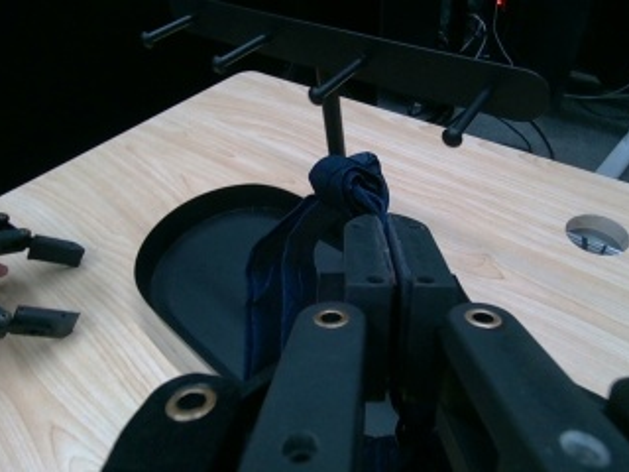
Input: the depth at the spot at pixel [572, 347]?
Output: 277 mm.
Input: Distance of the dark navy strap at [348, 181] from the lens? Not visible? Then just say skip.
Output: 135 mm.
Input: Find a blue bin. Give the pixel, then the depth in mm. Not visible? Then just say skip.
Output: skip
